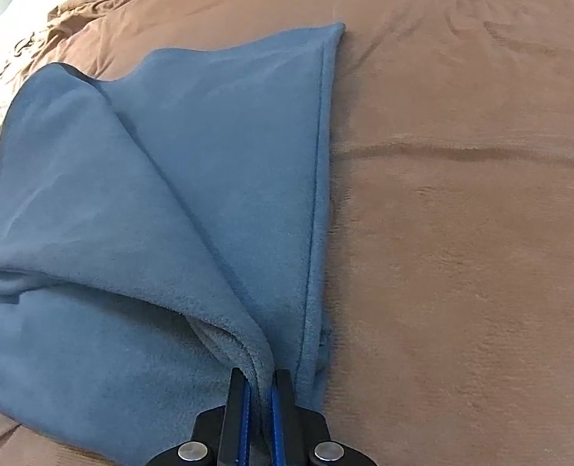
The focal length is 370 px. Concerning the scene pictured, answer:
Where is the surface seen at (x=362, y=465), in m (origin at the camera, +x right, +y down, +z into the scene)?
(0.017, 0.050, 0.071)

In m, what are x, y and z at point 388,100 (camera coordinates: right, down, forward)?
(0.066, -0.088, 0.235)

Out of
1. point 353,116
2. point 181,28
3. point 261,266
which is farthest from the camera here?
point 181,28

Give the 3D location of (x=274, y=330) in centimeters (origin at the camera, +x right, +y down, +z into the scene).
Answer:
(-0.5, 3.9, 15.0)

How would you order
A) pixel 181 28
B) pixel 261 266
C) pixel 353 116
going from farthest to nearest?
pixel 181 28
pixel 353 116
pixel 261 266

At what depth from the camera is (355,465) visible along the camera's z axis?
7.2 centimetres

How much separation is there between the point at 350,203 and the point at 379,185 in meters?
0.020

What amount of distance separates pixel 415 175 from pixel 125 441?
0.196 metres

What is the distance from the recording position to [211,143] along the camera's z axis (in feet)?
0.713

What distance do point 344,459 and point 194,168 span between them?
0.173m

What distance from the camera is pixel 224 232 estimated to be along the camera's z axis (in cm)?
18.2

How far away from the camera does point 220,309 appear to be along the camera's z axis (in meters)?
0.131

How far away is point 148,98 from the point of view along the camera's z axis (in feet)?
0.814

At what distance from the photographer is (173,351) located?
14.6 centimetres

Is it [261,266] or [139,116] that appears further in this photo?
[139,116]

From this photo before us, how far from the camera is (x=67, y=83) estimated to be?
255mm

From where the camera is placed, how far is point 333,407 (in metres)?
0.151

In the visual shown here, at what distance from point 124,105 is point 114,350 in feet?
0.590

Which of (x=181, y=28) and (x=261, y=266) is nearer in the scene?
(x=261, y=266)

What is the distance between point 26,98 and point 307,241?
0.268m

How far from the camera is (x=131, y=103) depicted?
24.8 cm

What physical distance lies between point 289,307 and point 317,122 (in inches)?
4.40
